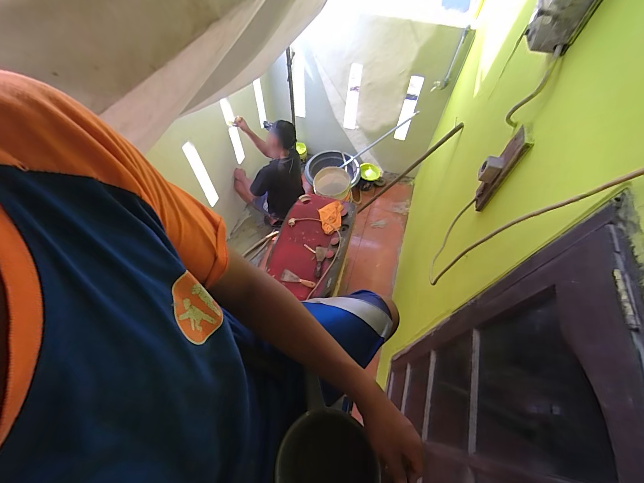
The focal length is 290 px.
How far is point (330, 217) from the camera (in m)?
1.839
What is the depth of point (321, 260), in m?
1.671
